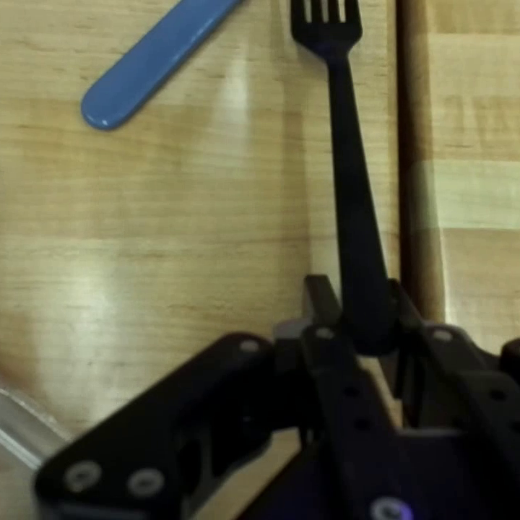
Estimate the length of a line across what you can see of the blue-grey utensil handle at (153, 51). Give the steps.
Real size ≈ 1.7 cm
Edge pixels: (141, 39), (173, 71)
Size in the image = √((173 - 141)² + (71 - 39)²) = 45 px
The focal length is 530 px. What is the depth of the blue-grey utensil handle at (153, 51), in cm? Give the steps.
Depth = focal length · real size / size in the image = 530 · 1.7 / 45 = 20.0 cm
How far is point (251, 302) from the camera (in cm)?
18.9
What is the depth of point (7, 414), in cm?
17.7
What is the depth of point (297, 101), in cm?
20.2
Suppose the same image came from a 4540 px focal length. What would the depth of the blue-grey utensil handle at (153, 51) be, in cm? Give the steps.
Depth = focal length · real size / size in the image = 4540 · 1.7 / 45 = 171.5 cm
